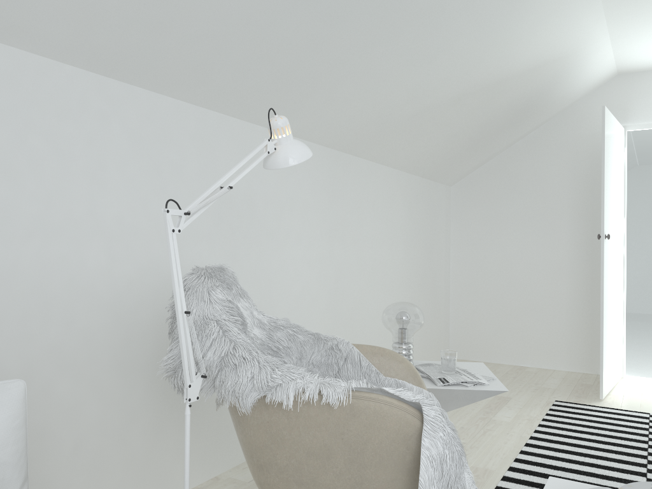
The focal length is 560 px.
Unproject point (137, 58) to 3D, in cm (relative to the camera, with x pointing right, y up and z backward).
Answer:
(-67, 66, -200)

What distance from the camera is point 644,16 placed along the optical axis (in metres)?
3.50

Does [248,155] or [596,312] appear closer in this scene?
[248,155]

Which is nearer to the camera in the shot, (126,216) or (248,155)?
(248,155)

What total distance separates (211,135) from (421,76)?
1.27 metres

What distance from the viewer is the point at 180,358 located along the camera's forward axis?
1525mm

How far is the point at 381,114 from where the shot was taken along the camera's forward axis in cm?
329

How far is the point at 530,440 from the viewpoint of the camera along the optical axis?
3030 millimetres

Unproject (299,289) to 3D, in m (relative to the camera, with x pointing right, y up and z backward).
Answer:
(-0.15, -0.25, -3.10)

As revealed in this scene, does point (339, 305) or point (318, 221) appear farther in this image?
point (339, 305)

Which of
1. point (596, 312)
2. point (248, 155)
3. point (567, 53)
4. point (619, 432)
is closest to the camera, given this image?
point (248, 155)

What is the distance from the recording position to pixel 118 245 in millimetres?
2059

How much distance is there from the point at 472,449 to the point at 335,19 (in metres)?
2.18

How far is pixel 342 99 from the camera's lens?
293 cm

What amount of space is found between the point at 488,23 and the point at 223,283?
210 centimetres

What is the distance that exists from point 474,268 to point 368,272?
177cm

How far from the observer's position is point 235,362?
1431 mm

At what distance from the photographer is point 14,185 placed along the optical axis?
173cm

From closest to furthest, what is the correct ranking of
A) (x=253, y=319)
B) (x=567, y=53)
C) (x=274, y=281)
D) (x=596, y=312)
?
(x=253, y=319) → (x=274, y=281) → (x=567, y=53) → (x=596, y=312)

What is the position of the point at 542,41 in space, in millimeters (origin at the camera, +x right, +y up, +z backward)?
(1315, 1230, -3425)

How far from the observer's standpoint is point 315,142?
3.23 meters

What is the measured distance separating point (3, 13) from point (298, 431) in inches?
55.8

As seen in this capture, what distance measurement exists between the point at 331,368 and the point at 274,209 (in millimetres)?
1160
